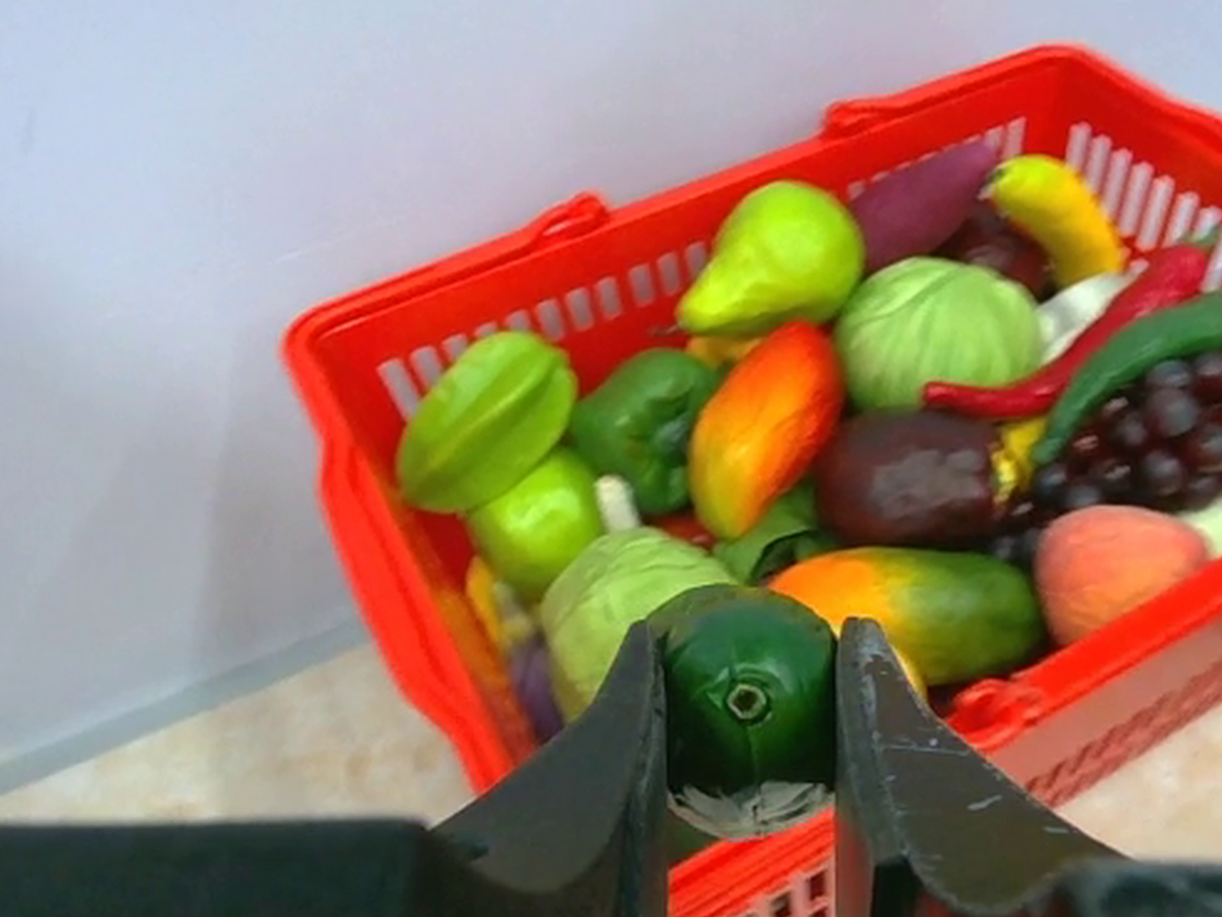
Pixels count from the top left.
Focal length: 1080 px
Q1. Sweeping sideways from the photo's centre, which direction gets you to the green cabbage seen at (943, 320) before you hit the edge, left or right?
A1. right

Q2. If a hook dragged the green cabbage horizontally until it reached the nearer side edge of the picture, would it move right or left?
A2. right

